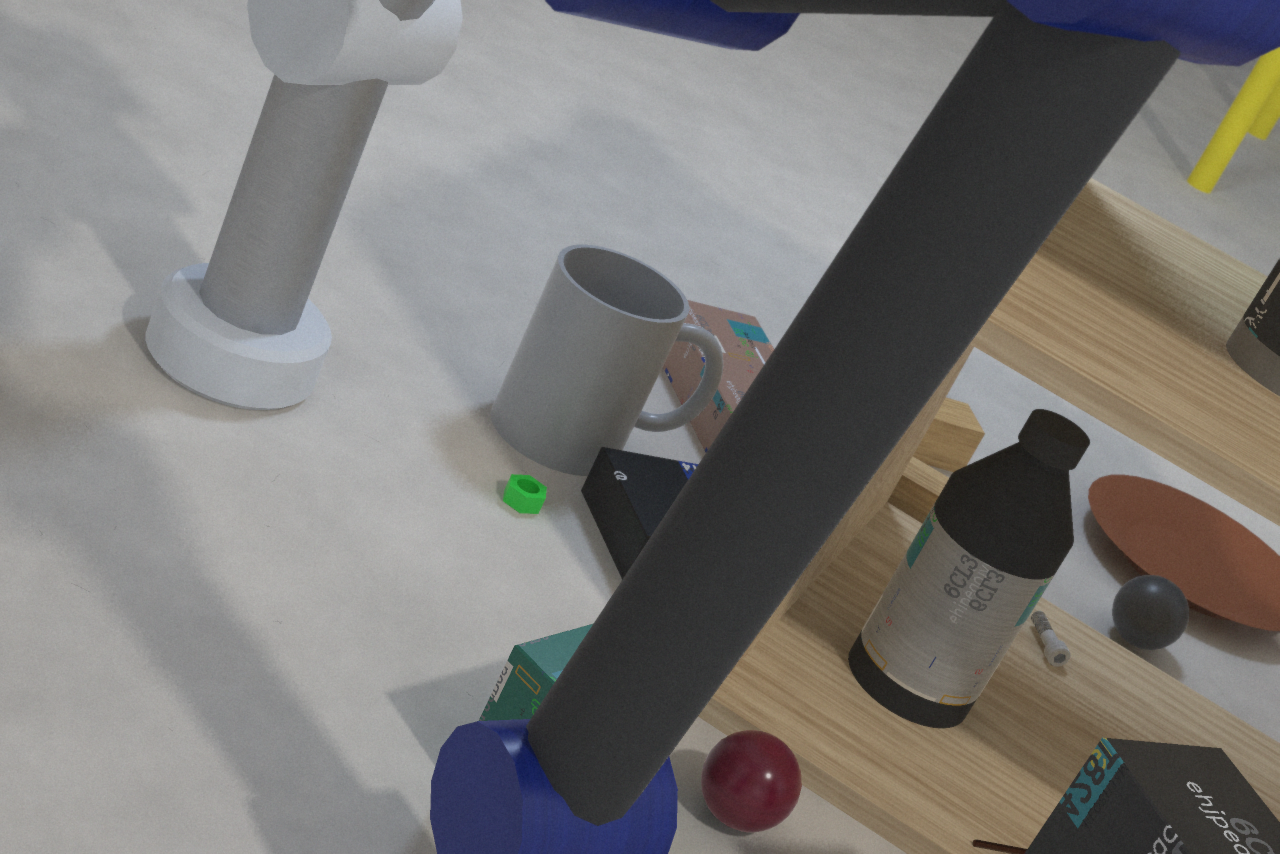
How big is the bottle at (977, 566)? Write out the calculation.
True size ≈ 16.4 cm
Edge pixels: (891, 711), (1067, 418)
Size in pixels = sqrt((1067 - 891)^2 + (711 - 418)^2) = 342 px
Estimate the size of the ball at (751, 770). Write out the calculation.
True size ≈ 4.2 cm
Edge pixels: (751, 730), (751, 831)
Size in pixels = 831 - 730 = 101 px
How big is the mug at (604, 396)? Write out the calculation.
True size ≈ 11.9 cm
Edge pixels: (571, 474), (659, 272)
Size in pixels = sqrt((659 - 571)^2 + (474 - 272)^2) = 220 px
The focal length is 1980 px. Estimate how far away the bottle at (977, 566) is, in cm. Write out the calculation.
Distance from the camera = focal length * true size / size in pixels = 1980 * 16.4 / 342 = 94.9 cm
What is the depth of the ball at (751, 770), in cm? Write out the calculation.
Distance from the camera = focal length * true size / size in pixels = 1980 * 4.2 / 101 = 82.3 cm
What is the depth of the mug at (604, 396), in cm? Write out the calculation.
Distance from the camera = focal length * true size / size in pixels = 1980 * 11.9 / 220 = 107.1 cm
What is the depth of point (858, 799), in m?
0.881
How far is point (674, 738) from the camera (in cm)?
61.4
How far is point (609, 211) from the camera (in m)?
1.368
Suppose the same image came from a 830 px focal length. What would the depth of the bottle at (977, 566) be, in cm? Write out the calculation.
Distance from the camera = focal length * true size / size in pixels = 830 * 16.4 / 342 = 39.8 cm
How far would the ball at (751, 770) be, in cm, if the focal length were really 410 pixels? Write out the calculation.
Distance from the camera = focal length * true size / size in pixels = 410 * 4.2 / 101 = 17.0 cm
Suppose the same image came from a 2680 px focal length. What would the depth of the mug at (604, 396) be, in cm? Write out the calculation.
Distance from the camera = focal length * true size / size in pixels = 2680 * 11.9 / 220 = 145.0 cm
